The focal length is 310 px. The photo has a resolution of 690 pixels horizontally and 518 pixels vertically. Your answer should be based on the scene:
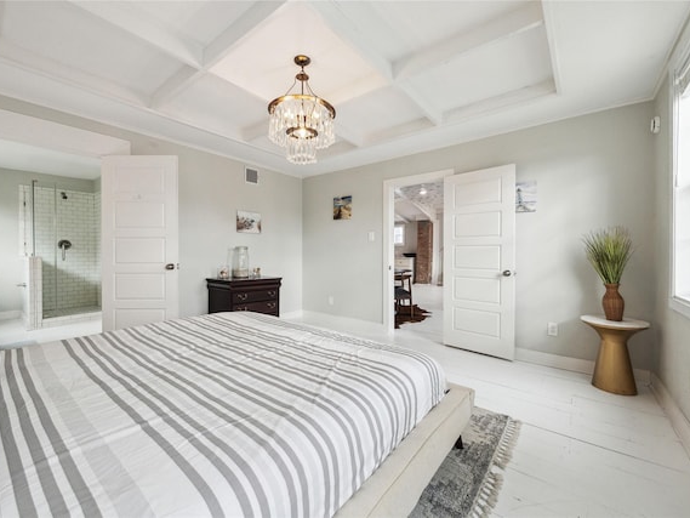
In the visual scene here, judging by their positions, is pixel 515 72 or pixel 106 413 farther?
pixel 515 72

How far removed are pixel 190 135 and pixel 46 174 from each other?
394cm

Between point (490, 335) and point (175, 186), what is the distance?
3691 millimetres

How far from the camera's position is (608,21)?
184cm

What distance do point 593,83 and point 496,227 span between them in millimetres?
1380

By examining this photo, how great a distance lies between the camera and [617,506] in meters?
1.41

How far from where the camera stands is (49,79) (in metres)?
2.27

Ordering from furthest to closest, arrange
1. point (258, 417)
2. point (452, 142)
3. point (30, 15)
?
point (452, 142)
point (30, 15)
point (258, 417)

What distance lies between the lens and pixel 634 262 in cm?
279

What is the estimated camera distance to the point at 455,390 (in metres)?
1.66

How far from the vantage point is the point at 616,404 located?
235 centimetres

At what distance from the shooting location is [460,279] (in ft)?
12.0

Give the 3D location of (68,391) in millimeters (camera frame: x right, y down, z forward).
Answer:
(-988, 471, 1071)

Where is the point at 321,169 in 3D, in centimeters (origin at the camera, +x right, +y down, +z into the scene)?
(-37, -139, 480)

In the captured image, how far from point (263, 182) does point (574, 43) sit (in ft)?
12.2

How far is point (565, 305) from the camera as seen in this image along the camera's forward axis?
308 centimetres

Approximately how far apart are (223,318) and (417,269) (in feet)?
33.4

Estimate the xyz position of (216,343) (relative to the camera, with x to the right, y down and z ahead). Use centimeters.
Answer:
(-69, 45, 163)

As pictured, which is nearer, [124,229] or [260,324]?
[260,324]

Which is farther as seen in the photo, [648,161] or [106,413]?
[648,161]

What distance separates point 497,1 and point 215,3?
1663mm

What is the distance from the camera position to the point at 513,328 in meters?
3.24

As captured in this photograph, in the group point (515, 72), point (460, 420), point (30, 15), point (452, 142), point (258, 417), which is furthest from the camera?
point (452, 142)
